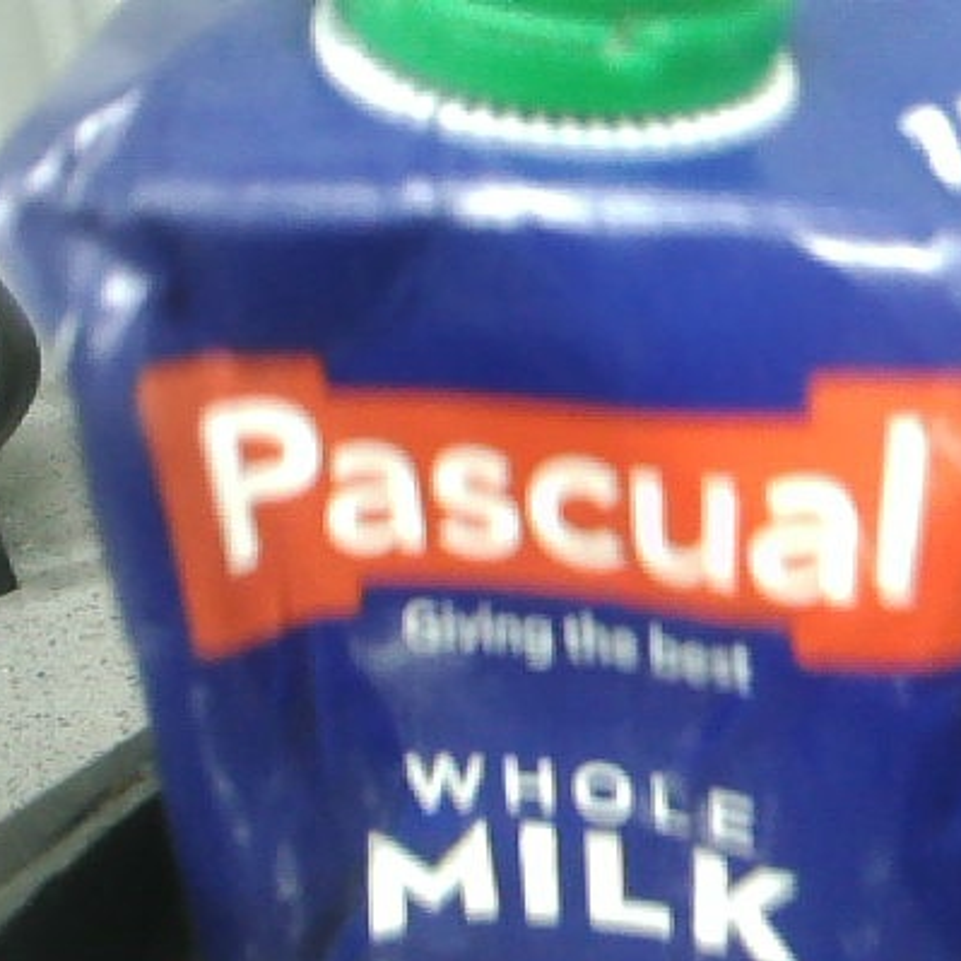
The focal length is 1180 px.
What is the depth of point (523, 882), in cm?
7.8
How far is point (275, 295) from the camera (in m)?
0.061
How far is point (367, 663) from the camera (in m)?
0.070
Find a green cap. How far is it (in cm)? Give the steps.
Location: (562, 59)
Edge pixels: (381, 59), (774, 59)
Apparent size = 774 - 381 = 393 px
Real size ≈ 2.3 cm
Depth = focal length * real size / apparent size = 1180 * 2.3 / 393 = 6.9 cm
